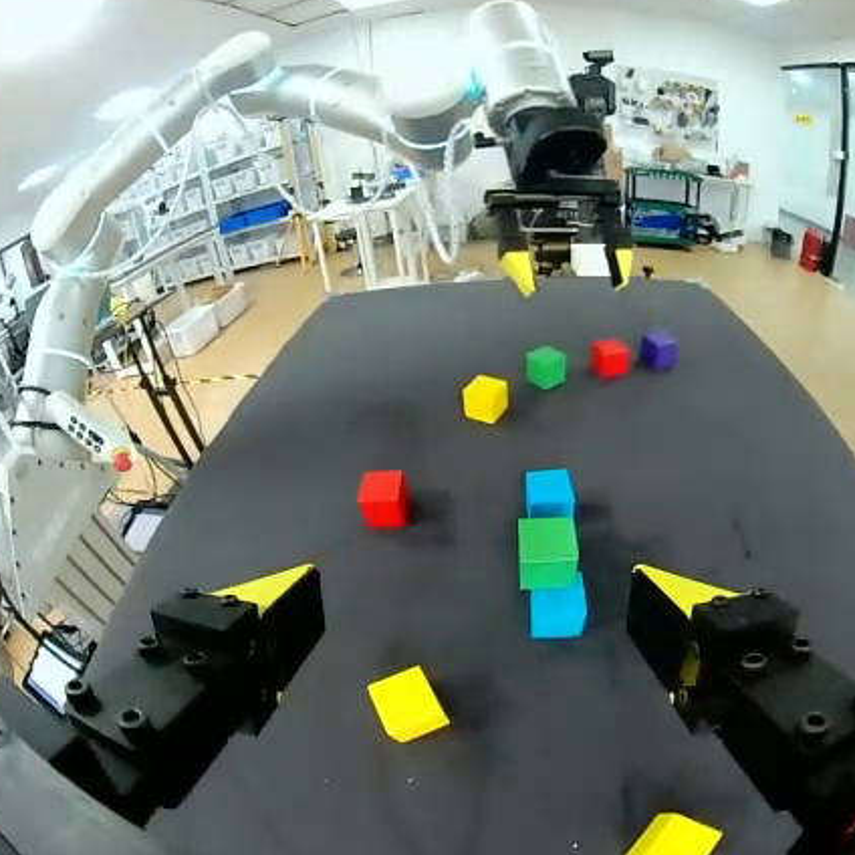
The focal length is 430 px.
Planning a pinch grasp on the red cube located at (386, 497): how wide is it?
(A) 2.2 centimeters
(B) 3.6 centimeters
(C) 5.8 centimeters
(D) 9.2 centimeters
(B)
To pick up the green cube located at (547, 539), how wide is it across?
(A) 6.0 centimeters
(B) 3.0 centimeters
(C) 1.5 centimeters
(B)
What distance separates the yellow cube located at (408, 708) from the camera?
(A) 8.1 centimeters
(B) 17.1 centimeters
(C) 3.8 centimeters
(B)
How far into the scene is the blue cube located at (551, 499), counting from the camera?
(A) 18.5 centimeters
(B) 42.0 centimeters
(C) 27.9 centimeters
(C)
